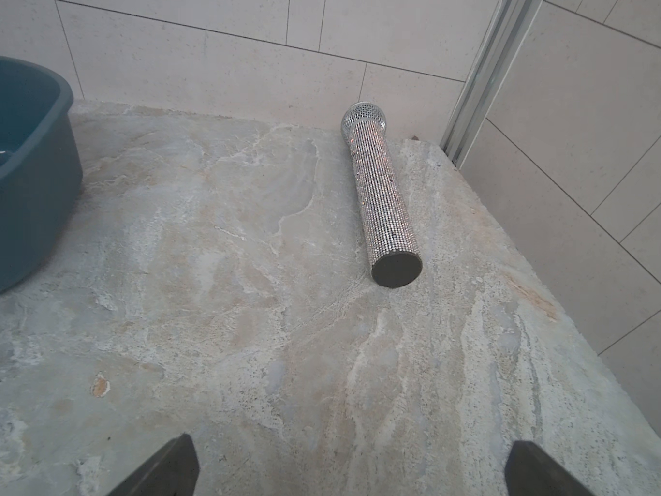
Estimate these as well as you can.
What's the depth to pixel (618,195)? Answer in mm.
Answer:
Around 265 millimeters.
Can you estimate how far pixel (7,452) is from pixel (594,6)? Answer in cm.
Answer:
It comes to 50.0 centimeters.
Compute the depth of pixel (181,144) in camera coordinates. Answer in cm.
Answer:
Roughly 32.8 centimeters from the viewpoint.
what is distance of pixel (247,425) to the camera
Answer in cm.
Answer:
Somewhere near 17.4 centimeters.
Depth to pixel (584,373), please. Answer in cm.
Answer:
Looks like 22.3 centimeters.
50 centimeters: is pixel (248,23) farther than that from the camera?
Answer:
No
